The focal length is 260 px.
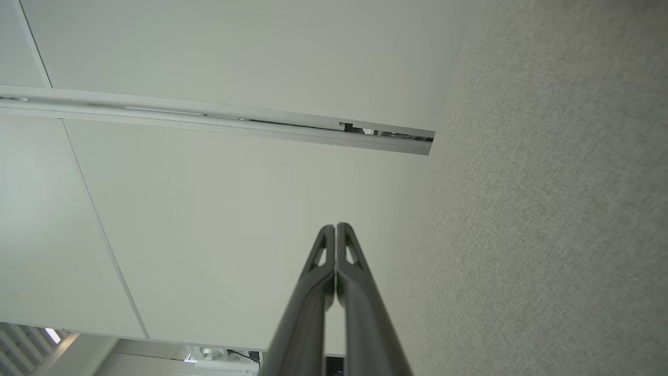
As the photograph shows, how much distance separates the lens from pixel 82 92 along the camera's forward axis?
2.104ft

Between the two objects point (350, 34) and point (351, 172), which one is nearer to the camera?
point (350, 34)

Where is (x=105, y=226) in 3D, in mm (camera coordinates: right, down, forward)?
(-740, 57, 818)

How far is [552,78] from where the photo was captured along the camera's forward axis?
0.568ft

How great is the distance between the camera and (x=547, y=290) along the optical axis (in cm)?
16.0

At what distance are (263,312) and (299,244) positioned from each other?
369 millimetres

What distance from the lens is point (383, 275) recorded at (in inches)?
35.70

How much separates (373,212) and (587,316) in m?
0.66

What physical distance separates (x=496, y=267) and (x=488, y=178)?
0.262 feet

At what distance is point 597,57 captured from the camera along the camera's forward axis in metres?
0.14

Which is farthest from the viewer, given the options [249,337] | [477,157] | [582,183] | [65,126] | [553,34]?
[249,337]

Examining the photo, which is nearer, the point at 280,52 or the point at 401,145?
the point at 280,52

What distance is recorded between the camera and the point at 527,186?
0.608 feet

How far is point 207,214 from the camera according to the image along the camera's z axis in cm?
80.5

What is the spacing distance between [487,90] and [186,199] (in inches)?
31.67

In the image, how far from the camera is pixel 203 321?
3.403 ft

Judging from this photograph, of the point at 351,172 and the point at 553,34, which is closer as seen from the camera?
the point at 553,34

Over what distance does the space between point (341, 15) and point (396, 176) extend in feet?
1.35

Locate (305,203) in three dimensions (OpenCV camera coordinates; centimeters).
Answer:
(-8.5, -1.8, 78.7)

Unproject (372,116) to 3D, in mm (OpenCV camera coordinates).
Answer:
(102, -240, 662)

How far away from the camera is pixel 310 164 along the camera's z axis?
72.8 centimetres

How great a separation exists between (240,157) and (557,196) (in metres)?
0.70

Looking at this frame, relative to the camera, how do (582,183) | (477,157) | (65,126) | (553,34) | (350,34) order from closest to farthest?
(582,183) < (553,34) < (477,157) < (350,34) < (65,126)
